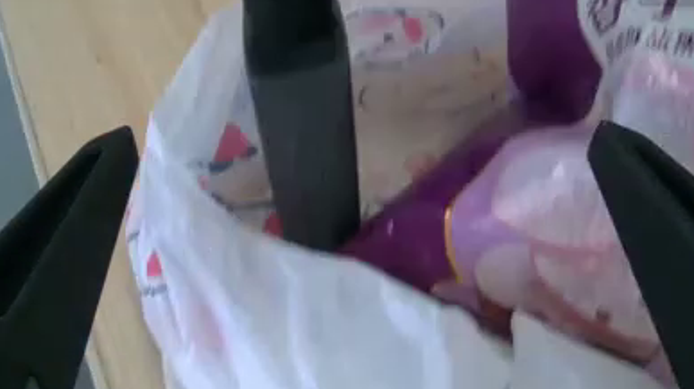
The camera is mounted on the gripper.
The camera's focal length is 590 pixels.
From the camera's point of view, which is nearer: the spot at pixel (413, 36) or the spot at pixel (6, 262)?

The spot at pixel (6, 262)

Let me know whether the spot at pixel (434, 13) is farther from the camera than 100 millimetres.

Yes

Distance of the spot at pixel (108, 60) from camera < 190 millimetres?

No

Need depth of the spot at pixel (687, 20) from the camera. No need to be exact. Write numbers in words.

One hundred sixty-six millimetres

what depth is the spot at pixel (449, 94) at
No need to be exact. Write numbers in words.

Two hundred seventy-eight millimetres

How far from the camera would you say the spot at pixel (199, 138) is? No need to be exact. Write numbers in words.

Two hundred thirty-three millimetres

